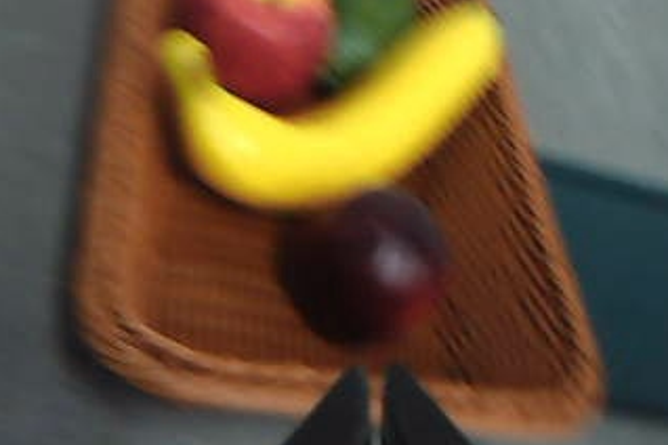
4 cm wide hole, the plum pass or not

No

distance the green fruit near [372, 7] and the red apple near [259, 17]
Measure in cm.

About 8 cm

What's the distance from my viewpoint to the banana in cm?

About 41 cm

